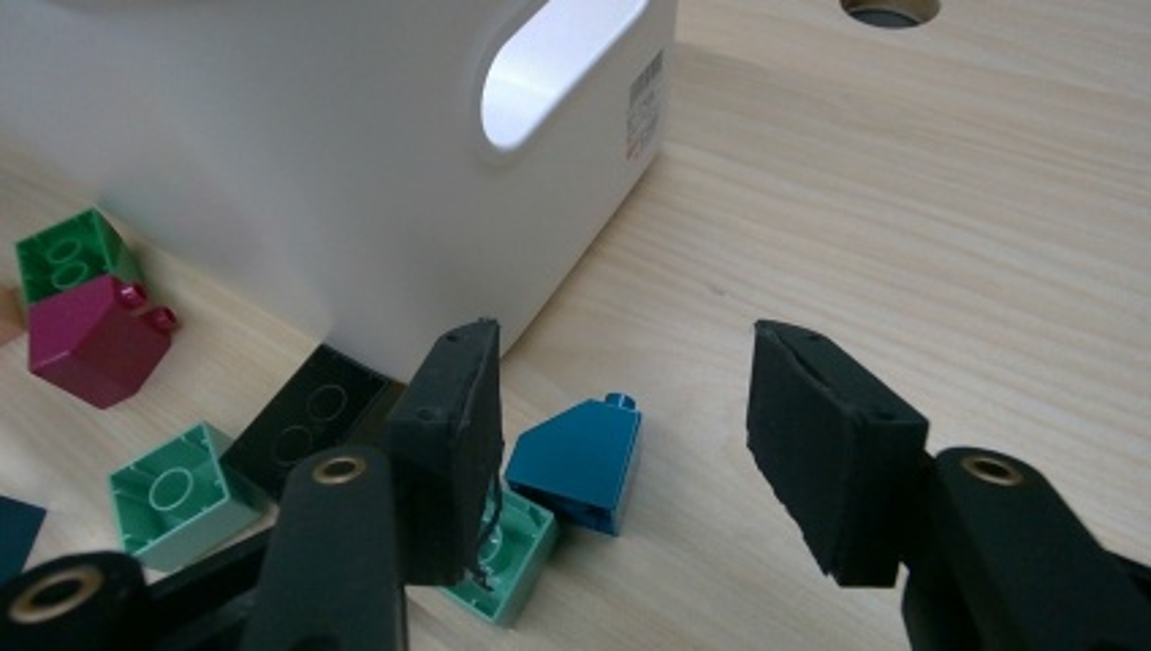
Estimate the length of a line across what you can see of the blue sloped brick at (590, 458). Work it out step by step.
Real size ≈ 3.2 cm
Edges: (520, 440), (630, 468)
Size in pixels = √((630 - 520)² + (468 - 440)²) = 114 px
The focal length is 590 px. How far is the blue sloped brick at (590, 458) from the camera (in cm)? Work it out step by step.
Depth = focal length · real size / size in pixels = 590 · 3.2 / 114 = 16.6 cm
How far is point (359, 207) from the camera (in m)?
0.121
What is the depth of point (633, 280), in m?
0.229
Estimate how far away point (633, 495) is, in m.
0.185
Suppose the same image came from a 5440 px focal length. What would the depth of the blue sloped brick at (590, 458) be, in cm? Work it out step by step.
Depth = focal length · real size / size in pixels = 5440 · 3.2 / 114 = 152.7 cm
